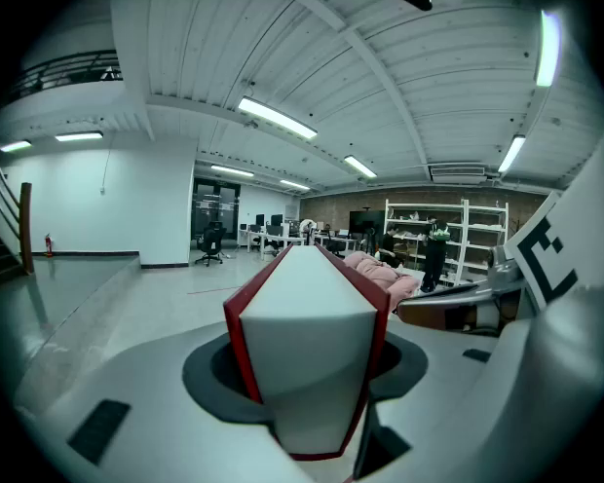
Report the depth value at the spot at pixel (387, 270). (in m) Depth: 0.6 meters.
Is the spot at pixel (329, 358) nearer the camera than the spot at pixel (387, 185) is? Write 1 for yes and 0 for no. 1
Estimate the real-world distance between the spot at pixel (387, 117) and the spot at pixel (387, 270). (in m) The distance is about 2.5 meters.
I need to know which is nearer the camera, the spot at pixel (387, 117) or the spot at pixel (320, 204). Pretty sure it's the spot at pixel (387, 117).
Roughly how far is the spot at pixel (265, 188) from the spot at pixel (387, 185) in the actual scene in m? Estimated: 4.3 meters.
